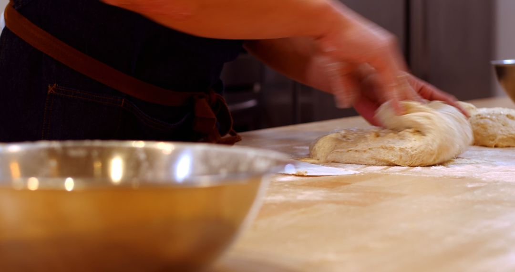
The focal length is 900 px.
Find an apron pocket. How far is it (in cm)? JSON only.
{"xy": [105, 118], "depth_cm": 140.4}
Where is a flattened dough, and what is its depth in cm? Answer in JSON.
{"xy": [400, 138], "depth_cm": 139.4}
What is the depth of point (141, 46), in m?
1.394
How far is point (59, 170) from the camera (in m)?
0.934
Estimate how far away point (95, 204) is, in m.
0.818
